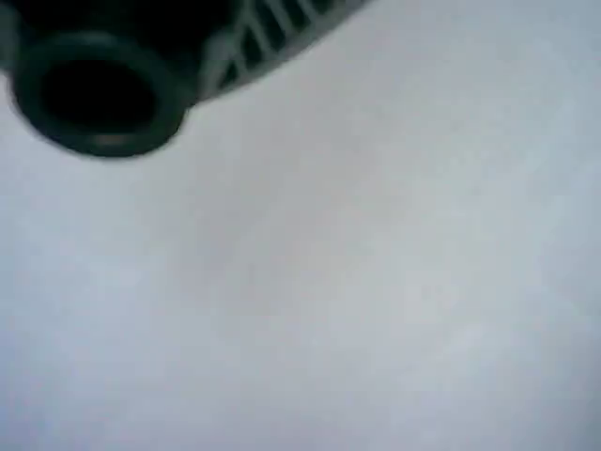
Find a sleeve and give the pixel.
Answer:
(94,91)

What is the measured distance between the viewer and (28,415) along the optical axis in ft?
0.726

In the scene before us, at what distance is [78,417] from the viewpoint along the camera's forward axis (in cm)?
22.3

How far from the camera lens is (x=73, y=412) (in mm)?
223
